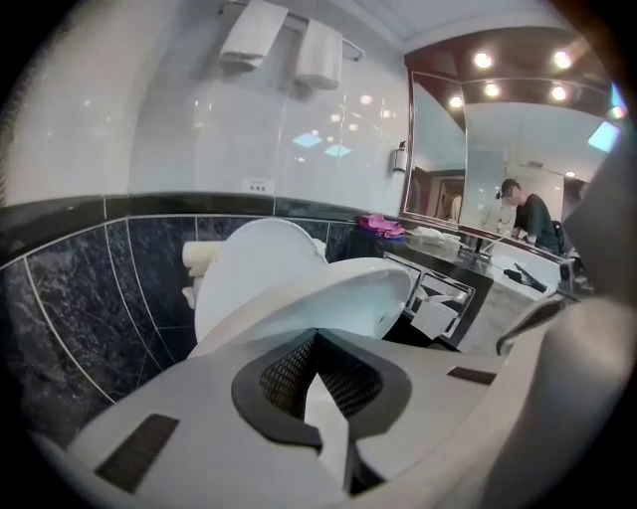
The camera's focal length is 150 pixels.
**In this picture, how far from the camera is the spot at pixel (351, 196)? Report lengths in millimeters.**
The distance between the lens and the spot at pixel (351, 196) is 601 millimeters.

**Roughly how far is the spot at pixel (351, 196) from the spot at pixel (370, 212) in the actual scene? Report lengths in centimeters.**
A straight line from the spot at pixel (351, 196) to the spot at pixel (370, 212) would be 14.3 centimeters long.

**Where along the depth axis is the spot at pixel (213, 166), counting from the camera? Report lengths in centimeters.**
The spot at pixel (213, 166) is at a depth of 34.5 centimeters.

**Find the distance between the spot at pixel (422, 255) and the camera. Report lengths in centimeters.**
The distance between the lens and the spot at pixel (422, 255) is 39.6 centimeters.

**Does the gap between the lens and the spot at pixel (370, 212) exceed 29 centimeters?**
yes

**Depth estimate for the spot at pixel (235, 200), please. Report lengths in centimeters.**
The spot at pixel (235, 200) appears at a camera distance of 40.4 centimeters.

